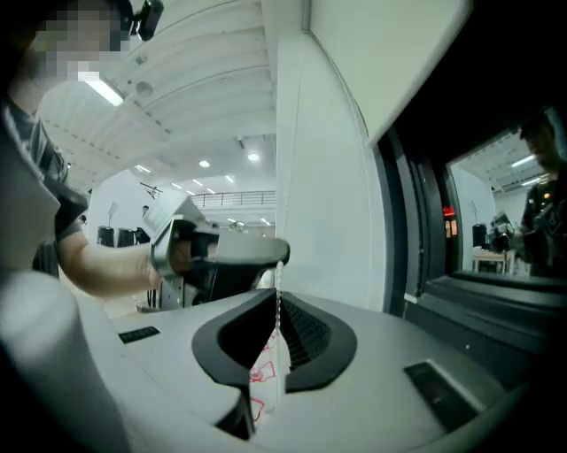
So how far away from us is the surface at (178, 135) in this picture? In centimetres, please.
146.0
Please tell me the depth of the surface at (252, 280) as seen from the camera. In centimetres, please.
15.1
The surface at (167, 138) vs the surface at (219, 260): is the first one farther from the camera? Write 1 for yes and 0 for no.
1
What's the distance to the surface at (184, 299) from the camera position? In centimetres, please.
11.1
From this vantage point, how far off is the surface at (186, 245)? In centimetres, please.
13.1
